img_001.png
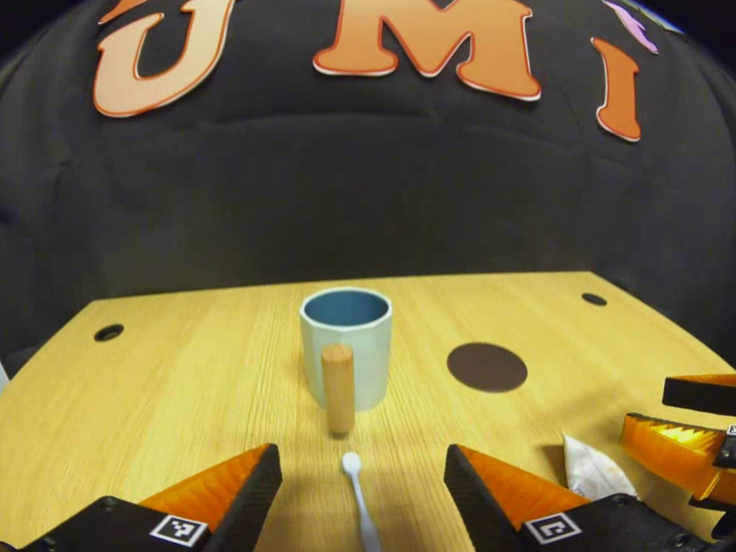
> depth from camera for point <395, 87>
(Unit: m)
Point <395, 87> lies at roughly 0.408 m from the camera.
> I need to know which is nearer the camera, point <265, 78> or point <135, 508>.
In the depth comparison of point <265, 78> and point <135, 508>, the closer one is point <135, 508>.
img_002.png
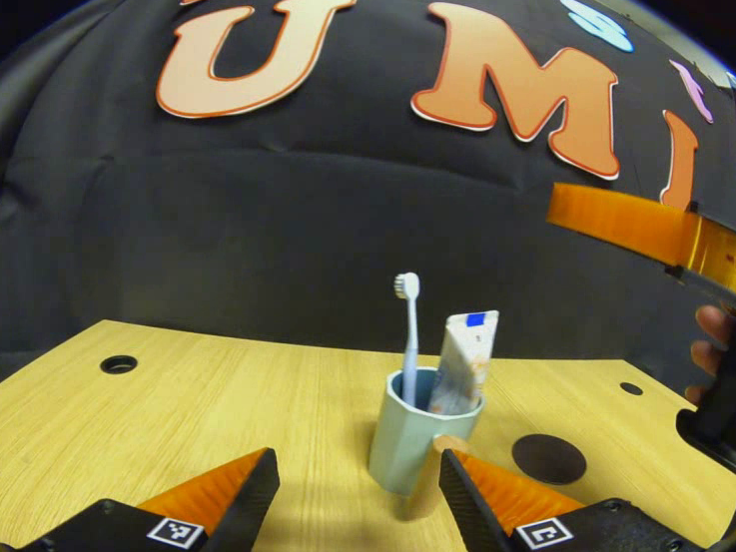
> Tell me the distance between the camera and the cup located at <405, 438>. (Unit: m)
The image puts the cup located at <405, 438> at a depth of 0.199 m.
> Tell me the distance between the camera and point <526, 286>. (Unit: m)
The distance between the lens and point <526, 286> is 0.505 m.
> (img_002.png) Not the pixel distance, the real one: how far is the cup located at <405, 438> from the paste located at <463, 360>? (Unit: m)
Straight-line distance, the cup located at <405, 438> to the paste located at <463, 360>: 0.077 m.
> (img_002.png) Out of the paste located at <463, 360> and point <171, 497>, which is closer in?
Of point <171, 497> and the paste located at <463, 360>, the one nearer the lens is point <171, 497>.
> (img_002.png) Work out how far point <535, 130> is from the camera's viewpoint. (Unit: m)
Along the camera's viewing axis, point <535, 130> is 0.415 m out.
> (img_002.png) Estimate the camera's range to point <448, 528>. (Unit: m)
The camera depth at point <448, 528> is 0.170 m.
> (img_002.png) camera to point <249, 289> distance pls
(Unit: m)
Point <249, 289> has a depth from the camera of 0.470 m.
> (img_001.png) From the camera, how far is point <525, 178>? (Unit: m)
The depth of point <525, 178> is 0.500 m.
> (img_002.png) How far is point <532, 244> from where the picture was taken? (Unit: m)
The estimated depth of point <532, 244> from the camera is 0.481 m.
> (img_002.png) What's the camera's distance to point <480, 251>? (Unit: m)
The estimated depth of point <480, 251> from the camera is 0.479 m.
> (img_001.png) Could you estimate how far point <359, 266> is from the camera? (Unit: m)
Point <359, 266> lies at roughly 0.556 m from the camera.
